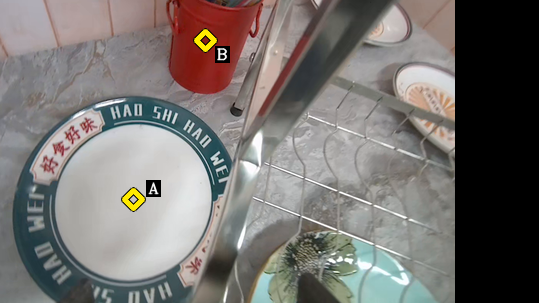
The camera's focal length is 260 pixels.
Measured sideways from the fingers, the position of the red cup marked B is 0.6 in right.
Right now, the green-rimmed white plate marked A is 7.0 in from the gripper tips.
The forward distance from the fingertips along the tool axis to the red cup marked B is 9.2 in.
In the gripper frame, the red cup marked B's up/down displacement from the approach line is 2.2 in up.
